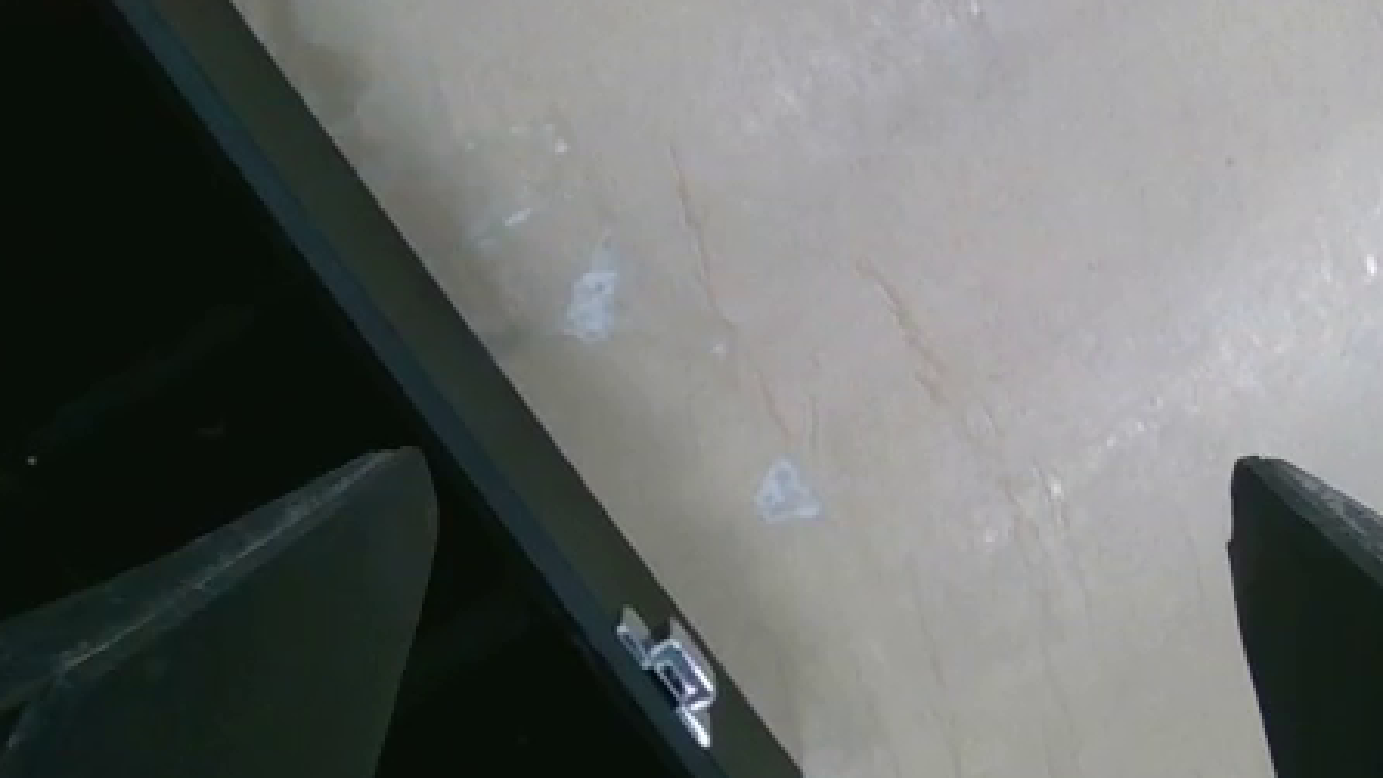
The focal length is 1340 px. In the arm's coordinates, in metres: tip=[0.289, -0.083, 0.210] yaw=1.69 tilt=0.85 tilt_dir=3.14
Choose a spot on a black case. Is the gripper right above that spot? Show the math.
Black case: pixel (305, 224)
Spot straight below the gripper: (754, 354)
Error right in the image ≈ -0.089 m
Error up in the image ≈ 0.031 m
Image right, in the arm's axes = (cos(yaw), sin(yaw)) = (cos(1.69), sin(1.69)) = (-0.119, 0.993)
Image up, in the arm's axes = (-sin(yaw), cos(yaw)) = (-0.993, -0.119)
Move = error right · image right + error up · image up = -0.089 · (-0.119, 0.993) + 0.031 · (-0.993, -0.119) = (-0.020, -0.092) m
Goal = tip + move = (0.289, -0.083) + (-0.020, -0.092) = (0.269, -0.175) m
Distance to move = √((-0.020)² + (-0.092)²) = 0.094 m
Lined up (within 0.02 m)? 0.094 ≥ 0.02, so no
